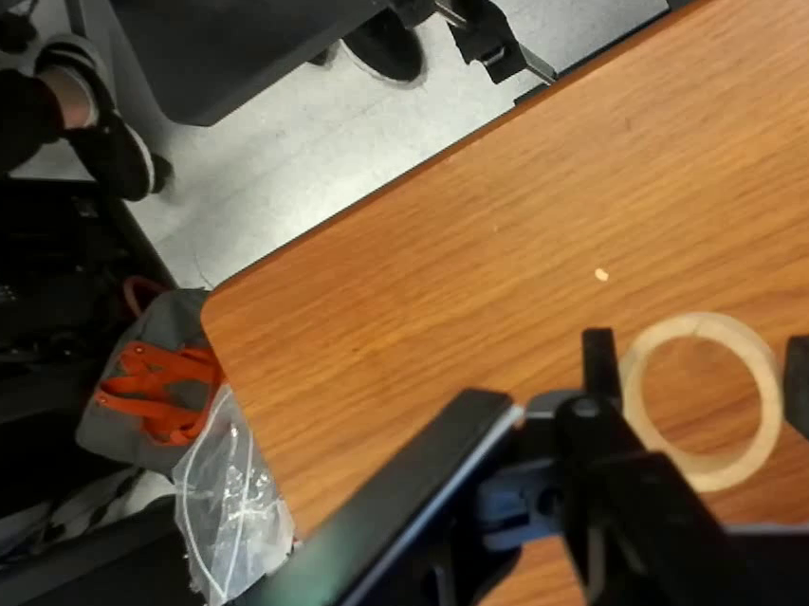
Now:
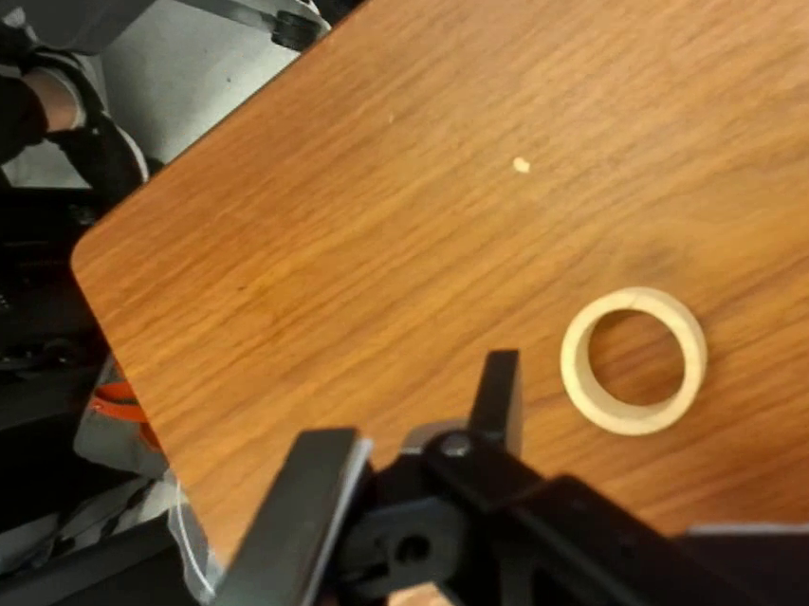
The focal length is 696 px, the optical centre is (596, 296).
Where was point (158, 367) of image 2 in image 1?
[274, 408]
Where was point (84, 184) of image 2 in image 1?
[88, 177]
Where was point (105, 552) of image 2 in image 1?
[100, 541]
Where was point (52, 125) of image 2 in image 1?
[68, 123]
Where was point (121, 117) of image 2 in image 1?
[127, 113]
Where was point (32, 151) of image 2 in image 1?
[46, 148]
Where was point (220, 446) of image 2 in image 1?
[326, 475]
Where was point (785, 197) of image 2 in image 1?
[806, 318]
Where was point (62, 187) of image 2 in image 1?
[61, 178]
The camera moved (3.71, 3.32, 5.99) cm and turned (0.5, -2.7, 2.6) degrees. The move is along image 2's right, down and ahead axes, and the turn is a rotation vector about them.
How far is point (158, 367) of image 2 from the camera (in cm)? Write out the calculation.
Match in image 1: (274, 408)
Lens distortion: small
Without the rotation = (274, 408) rotated by (-0.5, 2.7, -2.6) degrees = (318, 425)
Shift in x = 318 - 158 = 160 px
Pixels from centre = 318 - 596 = -278 px
Depth = (focal length * move right - pixels from centre * move ahead) / shift = (696 * 3.71 - (-278) * 5.99) / 160 = (2582.16 - (-1665.22)) / 160 = 4247.38 / 160 = 26.5 cm
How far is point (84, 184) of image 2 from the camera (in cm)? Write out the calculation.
Match in image 1: (88, 177)
Lens distortion: small
Without the rotation = (88, 177) rotated by (-0.5, 2.7, -2.6) degrees = (133, 209)
Shift in x = 133 - 84 = 49 px
Pixels from centre = 133 - 596 = -463 px
Depth = (focal length * move right - pixels from centre * move ahead) / shift = (696 * 3.71 - (-463) * 5.99) / 49 = (2582.16 - (-2773.37)) / 49 = 5355.53 / 49 = 109.3 cm
